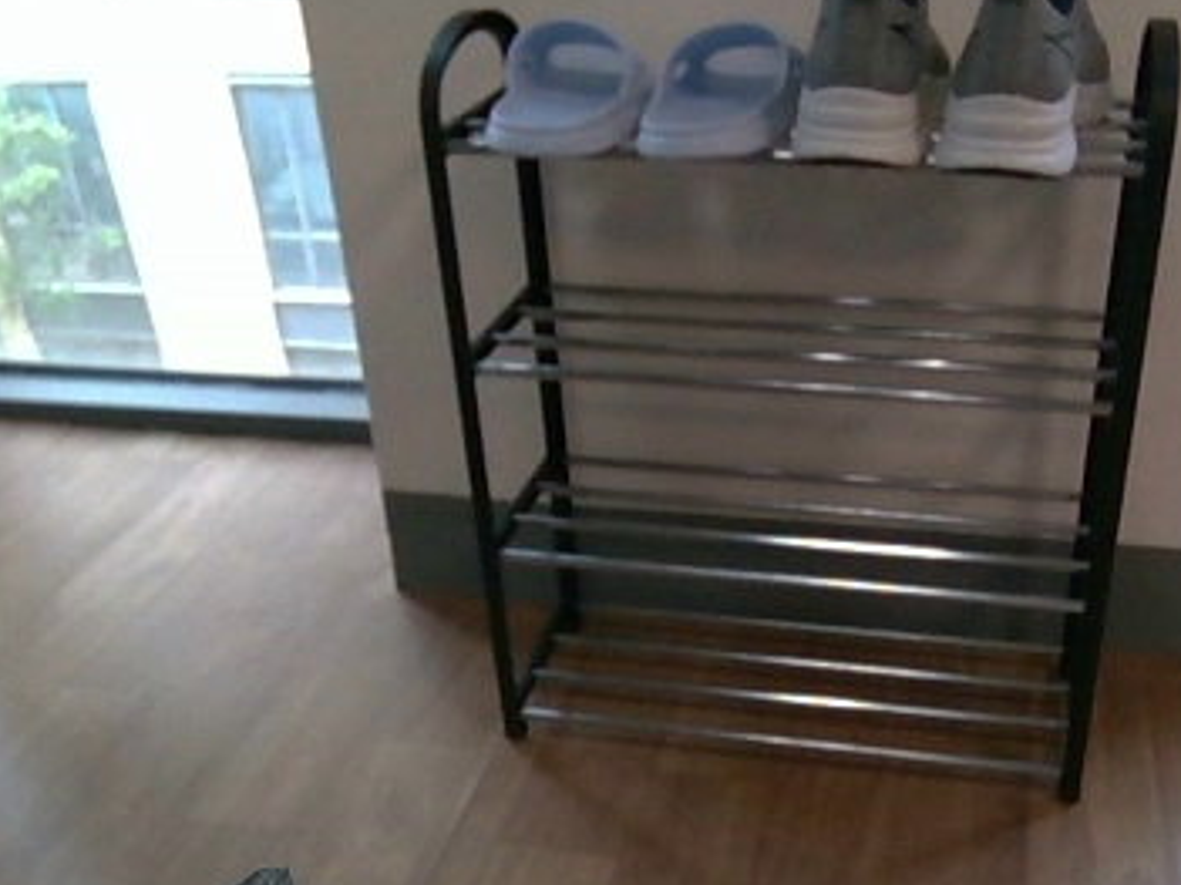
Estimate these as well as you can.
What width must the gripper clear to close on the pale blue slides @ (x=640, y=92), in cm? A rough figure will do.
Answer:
Probably around 10 centimetres.
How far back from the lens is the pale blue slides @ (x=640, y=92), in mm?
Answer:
The depth is 938 millimetres.
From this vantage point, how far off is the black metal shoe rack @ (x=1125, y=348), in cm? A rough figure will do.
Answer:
It's roughly 96 centimetres from the lens.
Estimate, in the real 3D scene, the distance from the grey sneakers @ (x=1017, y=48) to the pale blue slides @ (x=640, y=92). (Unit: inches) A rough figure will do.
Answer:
About 10 inches.
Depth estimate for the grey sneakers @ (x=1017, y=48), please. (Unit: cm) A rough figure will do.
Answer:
Depth: 84 centimetres.
